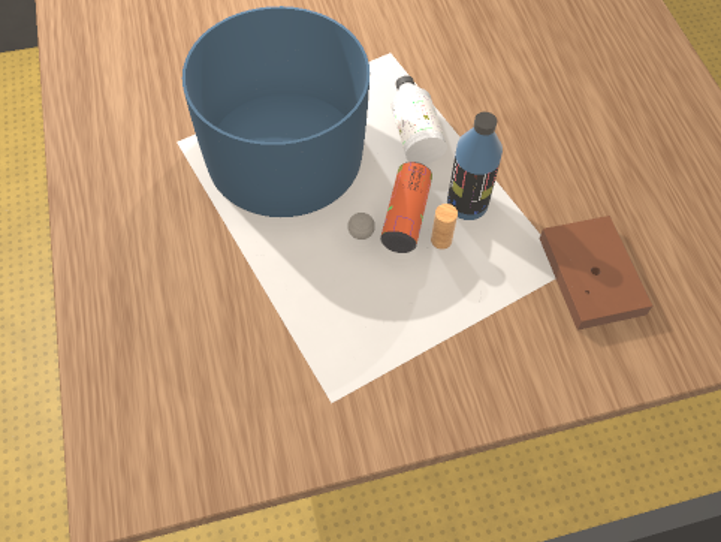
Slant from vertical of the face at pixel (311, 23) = 1 deg
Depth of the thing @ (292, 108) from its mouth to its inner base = 177 mm
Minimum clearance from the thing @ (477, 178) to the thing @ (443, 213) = 33 mm
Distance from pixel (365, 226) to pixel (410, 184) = 92 mm
